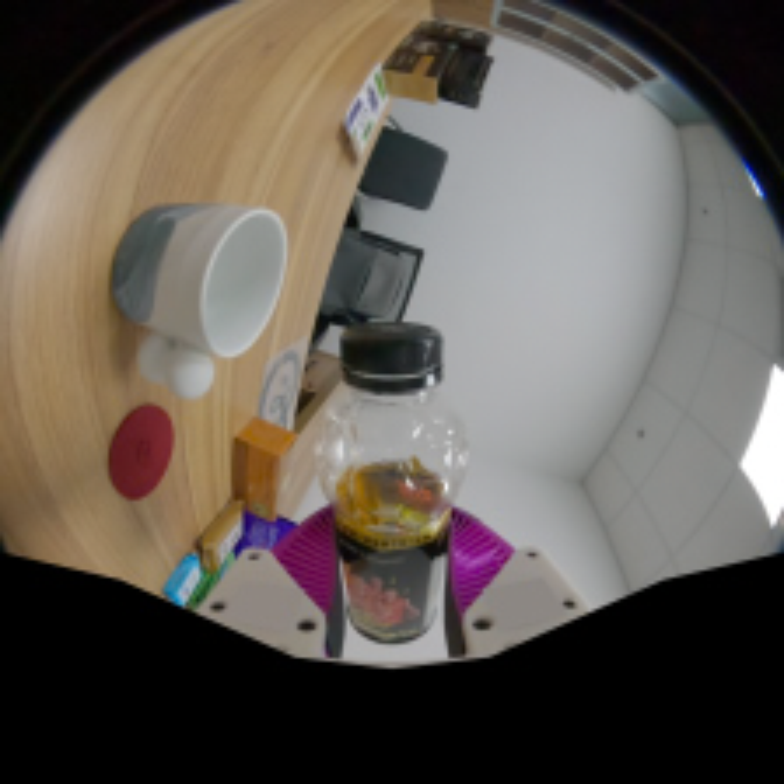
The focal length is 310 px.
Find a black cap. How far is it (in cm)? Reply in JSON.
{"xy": [393, 355], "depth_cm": 9.1}
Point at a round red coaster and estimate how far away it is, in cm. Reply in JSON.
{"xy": [141, 446], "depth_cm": 19.0}
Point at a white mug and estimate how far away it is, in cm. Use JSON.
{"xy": [204, 274], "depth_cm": 10.9}
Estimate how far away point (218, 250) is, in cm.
11.1
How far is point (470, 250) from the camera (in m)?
1.43
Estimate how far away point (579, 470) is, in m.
1.90
